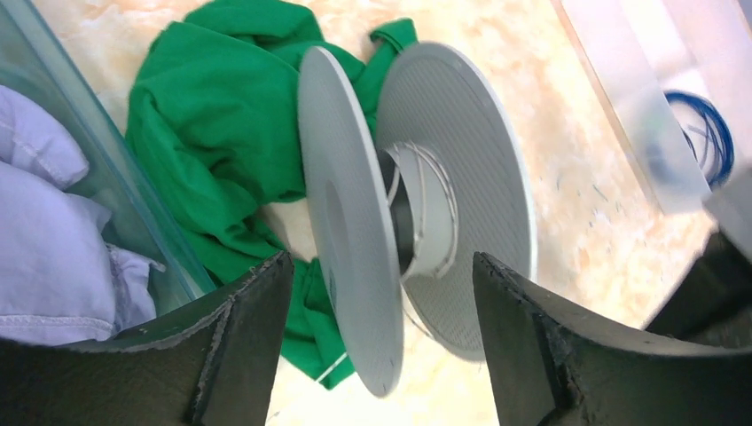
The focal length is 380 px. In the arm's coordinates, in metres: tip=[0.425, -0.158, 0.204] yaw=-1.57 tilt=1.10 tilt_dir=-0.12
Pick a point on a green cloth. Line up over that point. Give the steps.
Green cloth: pixel (212, 108)
Spot straight below the gripper: (376, 265)
Error right in the image ~ -0.092 m
Error up in the image ~ 0.112 m
Image right, in the arm's axes = (cos(yaw), sin(yaw)) = (cos(-1.57), sin(-1.57)) = (0.001, -1.000)
Image up, in the arm's axes = (-sin(yaw), cos(yaw)) = (1.000, 0.001)
Move = error right * image right + error up * image up = -0.092 * (0.001, -1.000) + 0.112 * (1.000, 0.001) = (0.112, 0.092) m
New position = tip + move = (0.425, -0.158) + (0.112, 0.092) = (0.537, -0.066) m
Length of the move = sqrt(0.112**2 + 0.092**2) = 0.145 m
Lined up already (within 0.02 m)? 0.145 >= 0.02, so no
